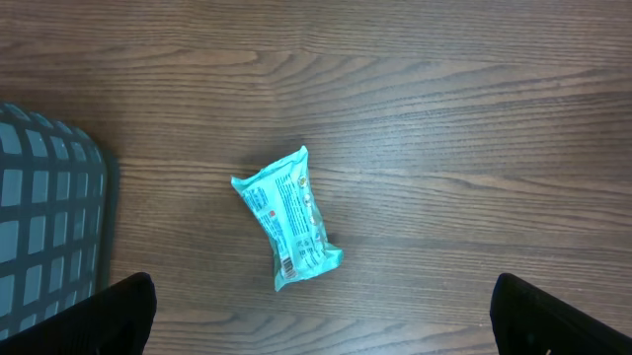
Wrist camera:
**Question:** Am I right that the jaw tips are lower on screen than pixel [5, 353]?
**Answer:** no

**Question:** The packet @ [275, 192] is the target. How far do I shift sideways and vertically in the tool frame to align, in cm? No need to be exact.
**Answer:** 4 cm left, then 8 cm down

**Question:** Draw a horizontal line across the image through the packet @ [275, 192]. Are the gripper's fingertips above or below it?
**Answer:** below

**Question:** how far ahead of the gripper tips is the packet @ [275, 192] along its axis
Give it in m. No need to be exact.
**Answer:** 0.21 m

